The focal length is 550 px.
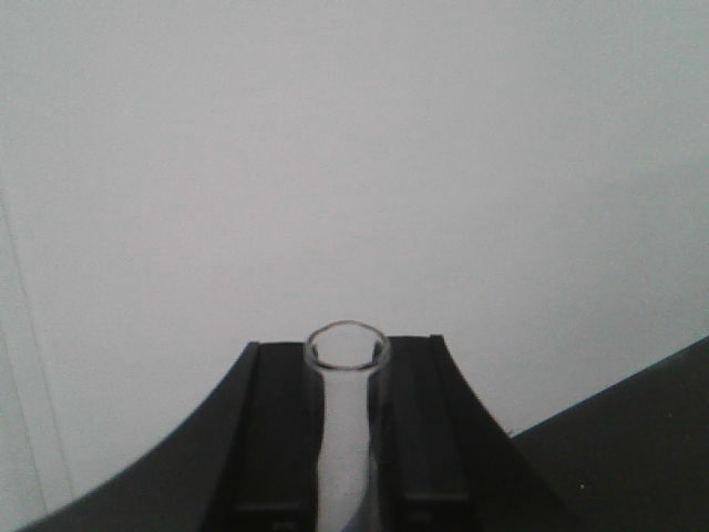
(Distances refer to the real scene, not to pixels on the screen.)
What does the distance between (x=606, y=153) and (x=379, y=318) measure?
540mm

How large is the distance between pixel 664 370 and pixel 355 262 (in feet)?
2.37

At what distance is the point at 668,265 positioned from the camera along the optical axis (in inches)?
42.90

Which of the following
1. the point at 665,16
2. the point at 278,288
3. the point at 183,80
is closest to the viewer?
the point at 183,80

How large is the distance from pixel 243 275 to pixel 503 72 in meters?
0.50

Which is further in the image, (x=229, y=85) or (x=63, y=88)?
(x=229, y=85)

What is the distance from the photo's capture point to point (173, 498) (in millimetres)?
67

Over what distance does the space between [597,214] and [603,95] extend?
0.21 meters

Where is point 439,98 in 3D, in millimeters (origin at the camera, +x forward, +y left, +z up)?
(775, -135, 204)

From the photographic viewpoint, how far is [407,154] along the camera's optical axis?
2.471ft

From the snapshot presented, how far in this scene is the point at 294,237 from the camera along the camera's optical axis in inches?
26.46

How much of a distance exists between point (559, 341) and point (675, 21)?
2.191 feet

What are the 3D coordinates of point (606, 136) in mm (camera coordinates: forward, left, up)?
(968, -462, 184)

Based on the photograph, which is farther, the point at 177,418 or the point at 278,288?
the point at 278,288

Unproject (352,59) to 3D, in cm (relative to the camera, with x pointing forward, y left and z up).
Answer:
(70.2, -1.2, 23.4)

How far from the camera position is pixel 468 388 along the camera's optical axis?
0.10m

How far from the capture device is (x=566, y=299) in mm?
939

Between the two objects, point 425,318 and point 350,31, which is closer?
point 350,31

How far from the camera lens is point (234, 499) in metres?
0.07

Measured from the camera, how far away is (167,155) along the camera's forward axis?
589mm

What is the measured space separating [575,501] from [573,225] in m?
0.45

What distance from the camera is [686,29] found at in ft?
3.56

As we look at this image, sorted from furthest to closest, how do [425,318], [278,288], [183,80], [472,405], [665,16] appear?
[665,16]
[425,318]
[278,288]
[183,80]
[472,405]
